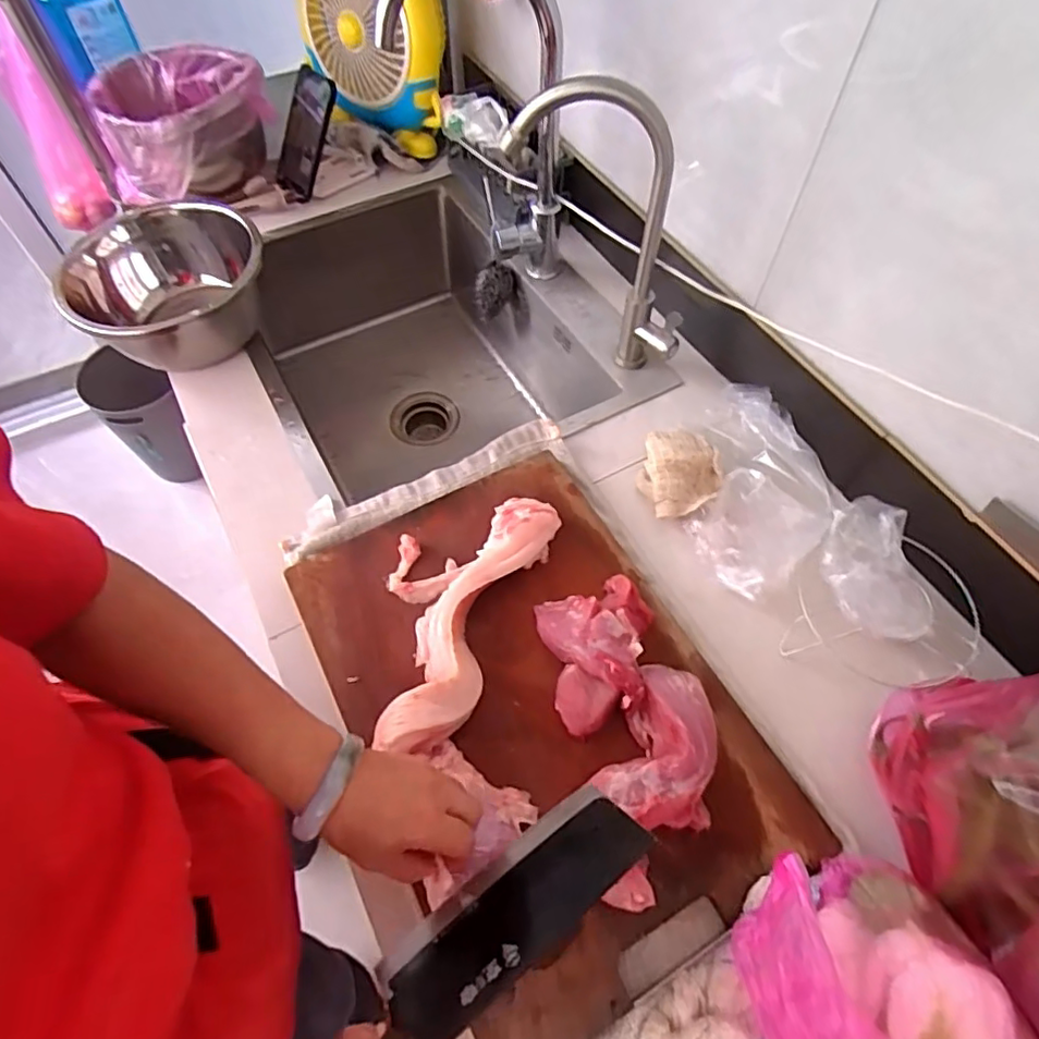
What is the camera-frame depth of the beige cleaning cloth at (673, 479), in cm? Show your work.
Edge pixels: (677, 429), (677, 519)
Actual size parallel to the image plane ≈ 9.6 cm
Apparent size = 519 - 429 = 90 px
Focal length ≈ 630 px
Distance = focal length × actual size / apparent size = 630 × 9.6 / 90 = 67.2 cm
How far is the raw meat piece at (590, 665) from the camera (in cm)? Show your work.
Edge pixels: (548, 601), (598, 730)
Actual size parallel to the image plane ≈ 12.0 cm
Apparent size = √((598 - 548)² + (730 - 601)²) = 138 px
Distance = focal length × actual size / apparent size = 630 × 12.0 / 138 = 54.8 cm
